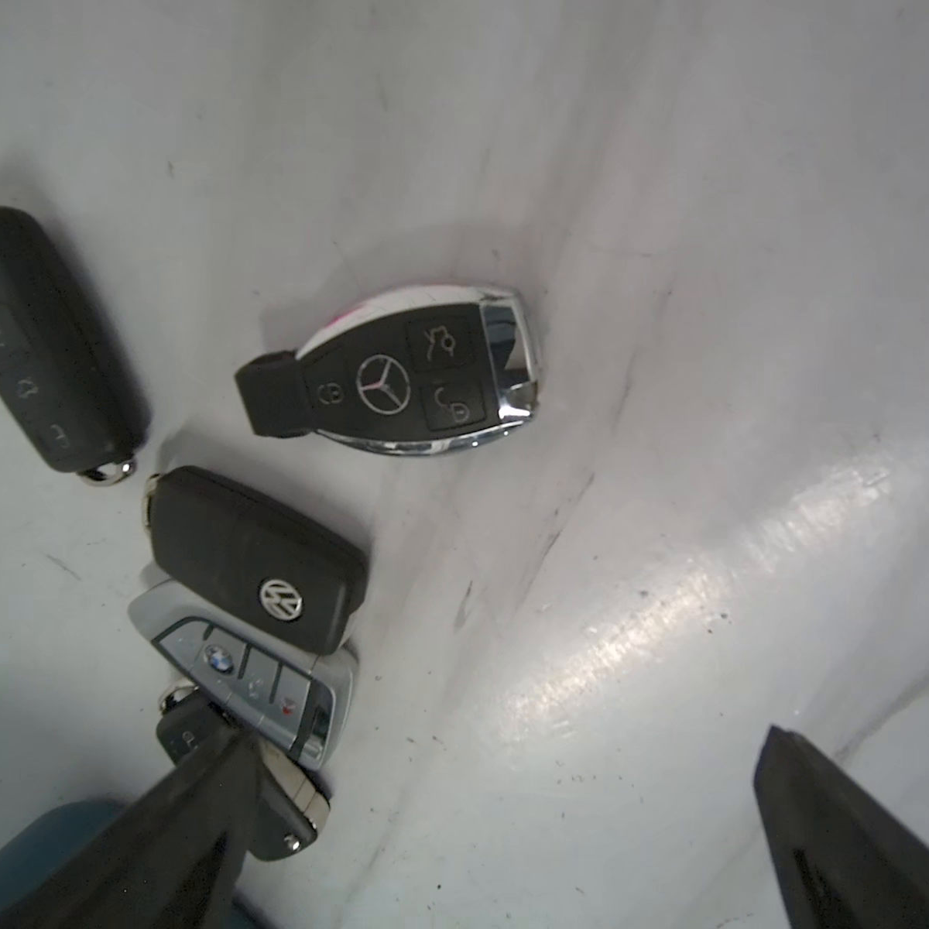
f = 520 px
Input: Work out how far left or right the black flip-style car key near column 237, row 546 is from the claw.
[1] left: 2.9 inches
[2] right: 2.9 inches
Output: 1
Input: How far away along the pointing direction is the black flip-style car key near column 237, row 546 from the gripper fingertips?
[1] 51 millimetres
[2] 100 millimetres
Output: 1
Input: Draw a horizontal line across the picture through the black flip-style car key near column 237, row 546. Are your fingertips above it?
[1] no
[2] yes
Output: 1
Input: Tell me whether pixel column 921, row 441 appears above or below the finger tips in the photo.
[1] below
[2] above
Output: 2
